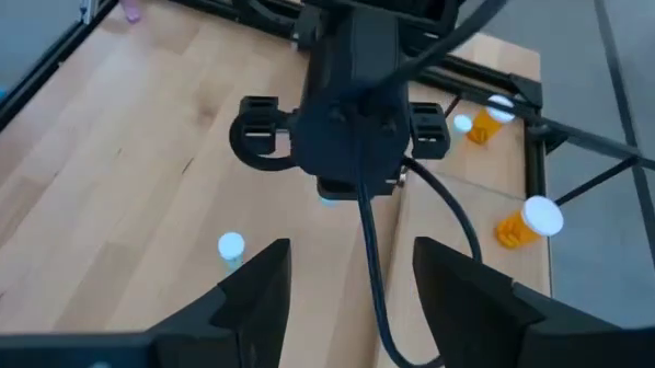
Q1. If a tool sweeps the smaller bottle near 230,244 leftward in the camera image, does the smaller bottle near 230,244 get closer to the small bottle near 535,222?
A1. no

Q2. If the photo were rotated 90 degrees counterclockwise, would the small bottle near 535,222 appear below or above the smaller bottle near 230,244?
A2. above

